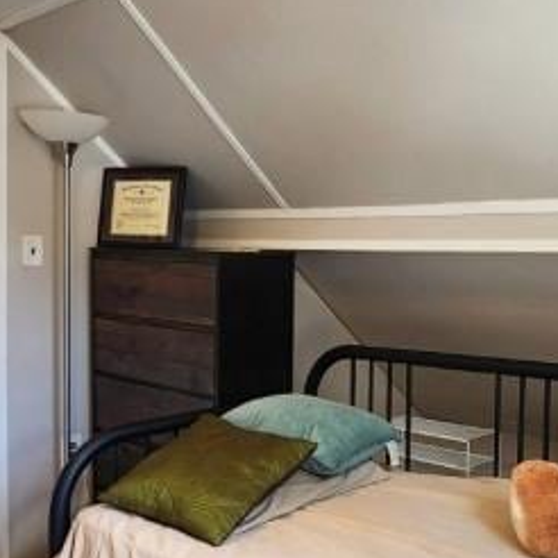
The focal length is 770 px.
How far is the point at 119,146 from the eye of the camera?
3128 millimetres

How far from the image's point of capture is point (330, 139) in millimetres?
2327

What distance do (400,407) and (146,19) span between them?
1828mm

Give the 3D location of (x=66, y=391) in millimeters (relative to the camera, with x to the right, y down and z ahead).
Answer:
(-808, 444, 3107)

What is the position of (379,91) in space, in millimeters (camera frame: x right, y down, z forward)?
(277, -497, 2050)

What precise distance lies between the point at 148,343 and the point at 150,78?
0.92 m

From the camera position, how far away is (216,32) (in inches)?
88.7

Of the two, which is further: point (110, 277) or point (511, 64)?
point (110, 277)

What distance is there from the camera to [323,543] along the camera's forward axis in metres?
1.70

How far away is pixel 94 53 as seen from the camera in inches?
108

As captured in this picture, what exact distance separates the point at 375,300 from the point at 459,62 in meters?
1.27

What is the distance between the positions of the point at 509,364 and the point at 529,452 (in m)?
0.81

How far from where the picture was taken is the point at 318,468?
6.70 feet

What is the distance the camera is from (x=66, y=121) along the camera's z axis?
9.15ft

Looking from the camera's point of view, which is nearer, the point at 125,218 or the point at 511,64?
the point at 511,64

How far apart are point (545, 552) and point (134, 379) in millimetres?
1767

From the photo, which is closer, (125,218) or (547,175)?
(547,175)

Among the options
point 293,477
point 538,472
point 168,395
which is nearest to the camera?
point 538,472

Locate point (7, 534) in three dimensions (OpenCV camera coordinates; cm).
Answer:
(-101, 97, 302)

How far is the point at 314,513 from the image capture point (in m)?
1.91

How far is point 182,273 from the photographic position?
2705 millimetres

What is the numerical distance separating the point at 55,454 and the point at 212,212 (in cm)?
114

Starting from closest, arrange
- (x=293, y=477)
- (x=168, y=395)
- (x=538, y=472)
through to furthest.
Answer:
(x=538, y=472) < (x=293, y=477) < (x=168, y=395)
